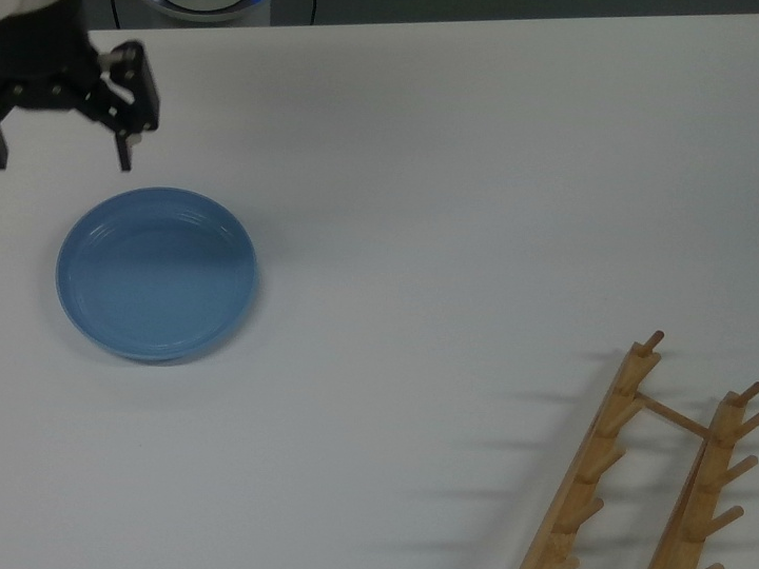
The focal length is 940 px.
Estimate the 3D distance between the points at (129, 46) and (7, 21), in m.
0.093
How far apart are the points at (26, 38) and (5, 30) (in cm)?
1.3
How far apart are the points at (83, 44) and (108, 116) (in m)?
0.062
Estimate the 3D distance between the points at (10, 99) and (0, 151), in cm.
6.9
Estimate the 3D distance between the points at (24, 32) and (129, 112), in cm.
11.6
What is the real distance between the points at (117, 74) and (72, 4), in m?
0.067
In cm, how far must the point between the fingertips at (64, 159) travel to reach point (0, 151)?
4.7
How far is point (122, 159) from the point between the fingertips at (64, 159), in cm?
4.9
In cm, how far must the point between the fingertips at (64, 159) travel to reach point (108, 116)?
7.2
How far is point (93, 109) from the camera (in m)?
0.641
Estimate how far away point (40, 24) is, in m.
0.561
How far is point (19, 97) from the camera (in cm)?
62.9
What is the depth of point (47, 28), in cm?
56.6
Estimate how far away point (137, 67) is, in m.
0.621
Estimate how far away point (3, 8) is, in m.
0.532
